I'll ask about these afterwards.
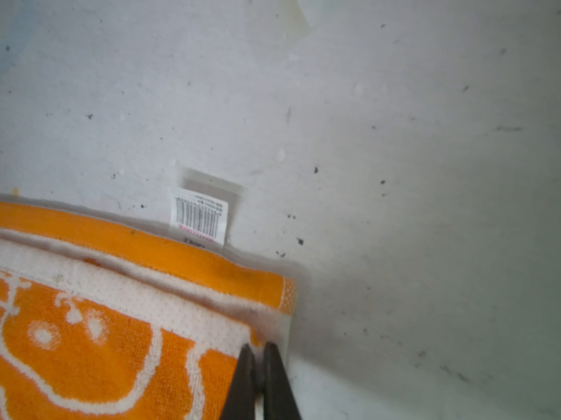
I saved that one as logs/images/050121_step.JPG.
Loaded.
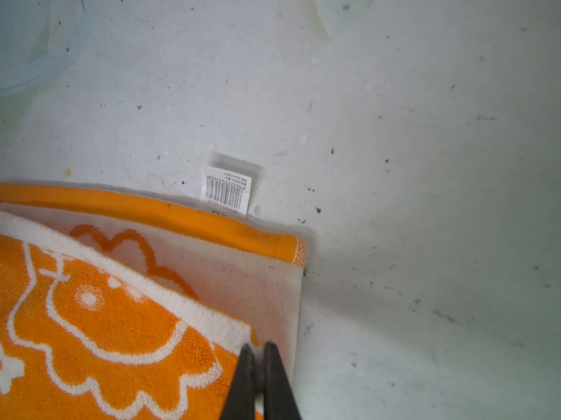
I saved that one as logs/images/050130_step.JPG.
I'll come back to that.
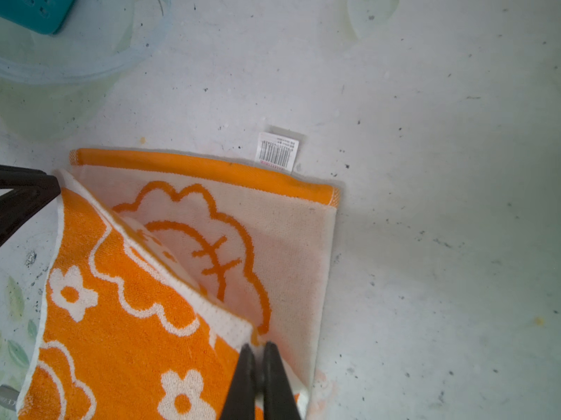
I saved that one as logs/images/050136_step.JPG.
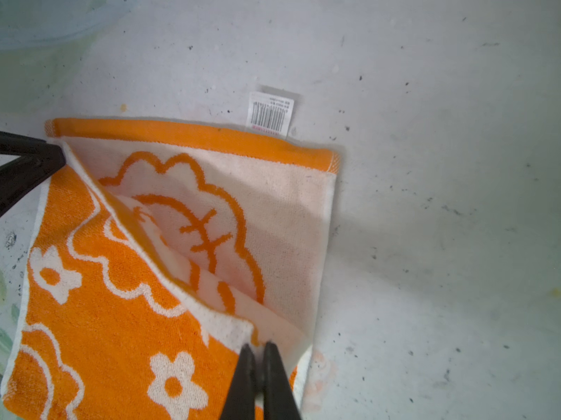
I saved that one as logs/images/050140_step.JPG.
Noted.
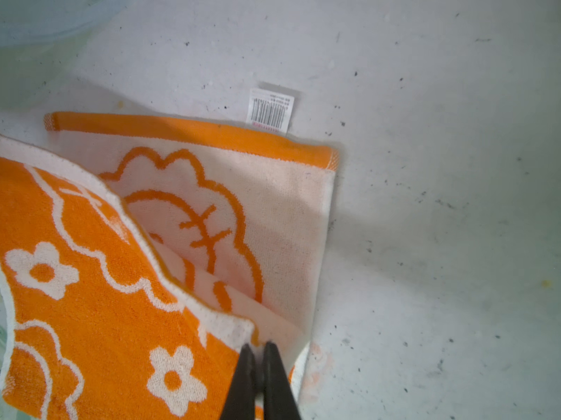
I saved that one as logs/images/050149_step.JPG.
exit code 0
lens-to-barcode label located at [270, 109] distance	16.3 centimetres
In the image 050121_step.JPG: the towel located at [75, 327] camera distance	11.4 centimetres
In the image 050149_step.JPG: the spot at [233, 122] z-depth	16.7 centimetres
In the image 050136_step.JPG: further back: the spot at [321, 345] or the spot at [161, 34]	the spot at [161, 34]
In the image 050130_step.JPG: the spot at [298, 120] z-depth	12.8 centimetres
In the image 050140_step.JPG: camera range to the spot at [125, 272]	16.8 centimetres
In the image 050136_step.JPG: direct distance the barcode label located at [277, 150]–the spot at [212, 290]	11.1 centimetres
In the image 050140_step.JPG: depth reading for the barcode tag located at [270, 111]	16.2 centimetres
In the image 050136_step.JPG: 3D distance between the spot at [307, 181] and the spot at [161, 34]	17.5 centimetres
